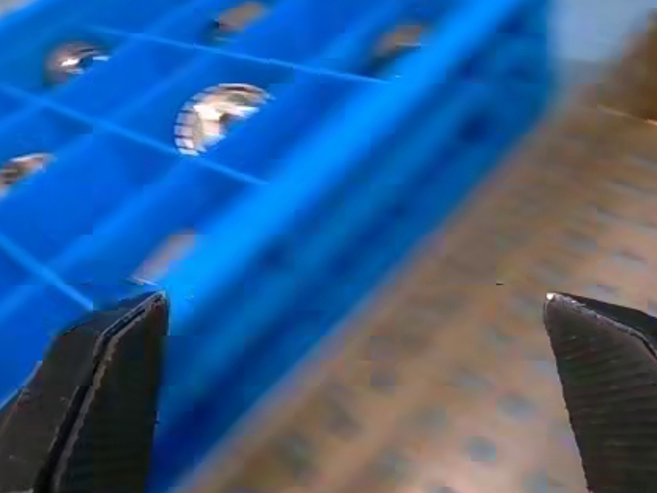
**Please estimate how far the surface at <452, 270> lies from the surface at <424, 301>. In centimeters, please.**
About 1.4 cm

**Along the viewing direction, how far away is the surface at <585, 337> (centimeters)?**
About 9.3 cm

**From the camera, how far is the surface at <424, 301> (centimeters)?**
About 17.4 cm

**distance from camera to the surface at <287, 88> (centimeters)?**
About 21.3 cm

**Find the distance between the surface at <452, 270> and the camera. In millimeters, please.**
About 181 mm

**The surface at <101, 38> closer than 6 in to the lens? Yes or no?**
No

